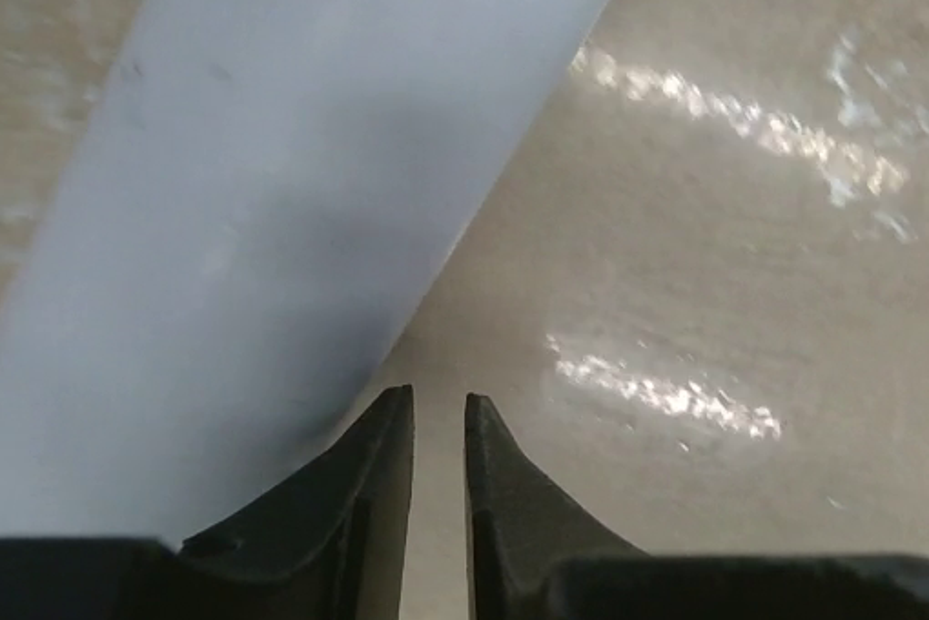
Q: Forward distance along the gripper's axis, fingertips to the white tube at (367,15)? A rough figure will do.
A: 57 millimeters.
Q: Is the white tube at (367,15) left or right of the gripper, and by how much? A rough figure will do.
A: 14 millimeters to the left.
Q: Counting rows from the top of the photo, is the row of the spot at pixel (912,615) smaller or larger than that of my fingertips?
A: Larger.
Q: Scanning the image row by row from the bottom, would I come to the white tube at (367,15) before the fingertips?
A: No.
